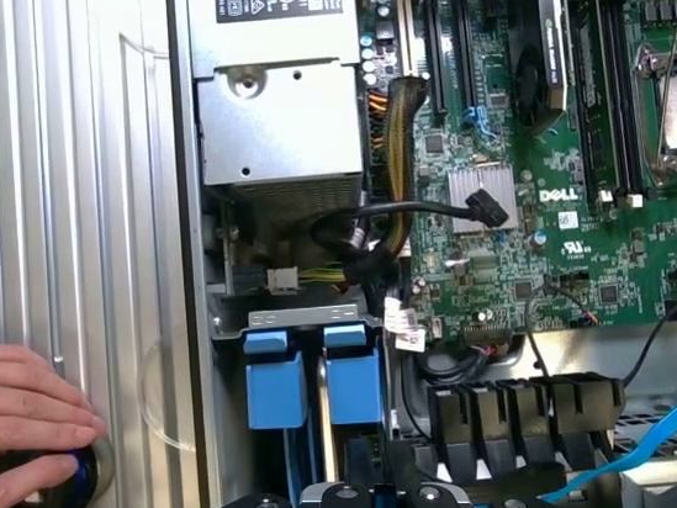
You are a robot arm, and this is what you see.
Q: What's the depth of the black knob near 65,487 in this frame in centimeters?
A: 31.0 centimetres.
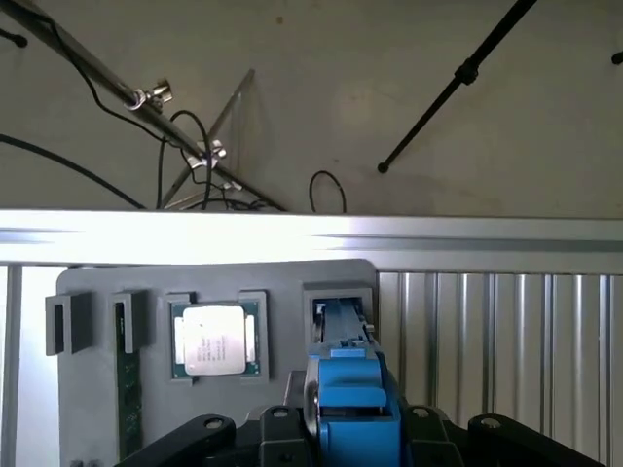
Q: What's the depth of the square processor chip near 214,341 in this frame in centimeters?
A: 23.3 centimetres.
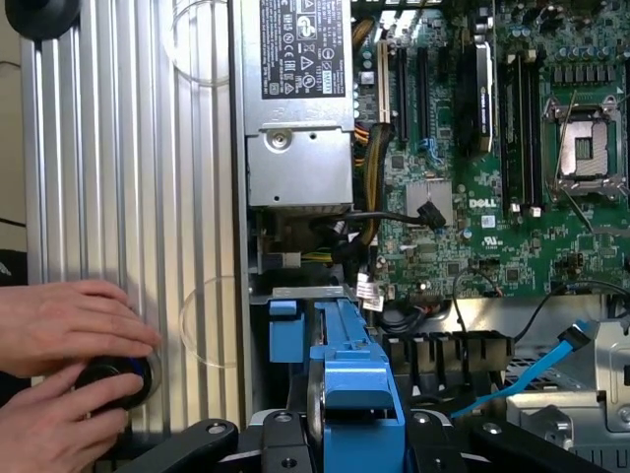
Q: What's the depth of the black knob near 110,369 in this frame in centimeters?
A: 35.3 centimetres.
